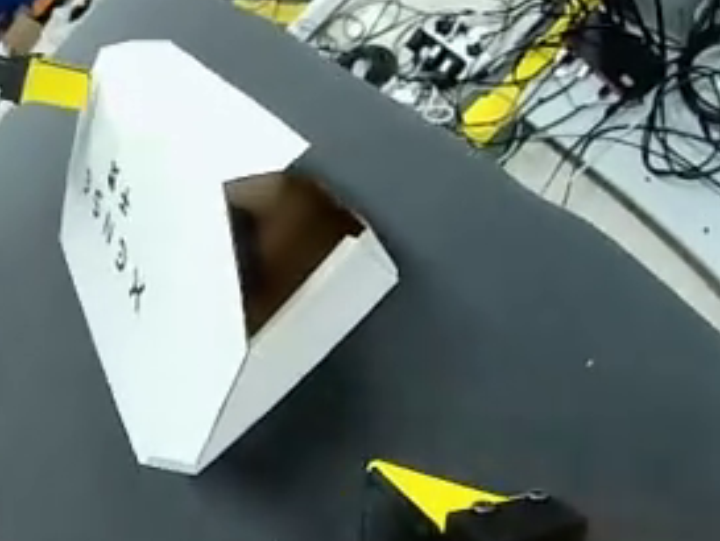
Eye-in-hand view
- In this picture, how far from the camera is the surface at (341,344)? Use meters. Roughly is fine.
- Approximately 0.25m.
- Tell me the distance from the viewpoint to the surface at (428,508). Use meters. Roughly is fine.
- Approximately 0.10m.
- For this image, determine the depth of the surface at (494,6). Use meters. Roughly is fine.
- Approximately 1.35m.
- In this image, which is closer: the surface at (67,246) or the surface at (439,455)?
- The surface at (439,455).
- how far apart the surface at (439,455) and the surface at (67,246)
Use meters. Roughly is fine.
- Approximately 0.25m.
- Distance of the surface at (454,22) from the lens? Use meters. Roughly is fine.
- Approximately 1.34m.
